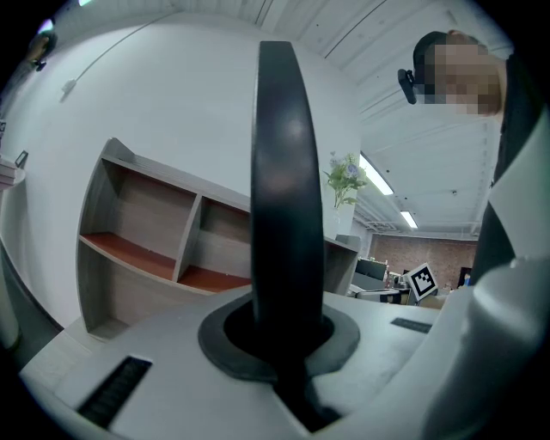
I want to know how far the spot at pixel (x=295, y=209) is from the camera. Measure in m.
~0.053 meters.
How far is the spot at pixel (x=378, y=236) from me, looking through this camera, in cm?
~384.9 centimeters.
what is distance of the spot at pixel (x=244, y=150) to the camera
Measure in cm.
~42.3 centimeters.
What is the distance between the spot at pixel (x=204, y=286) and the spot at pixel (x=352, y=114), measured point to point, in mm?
~1281 millimeters.
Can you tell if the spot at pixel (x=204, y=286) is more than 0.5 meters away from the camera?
No.
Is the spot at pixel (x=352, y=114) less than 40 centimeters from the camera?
No.
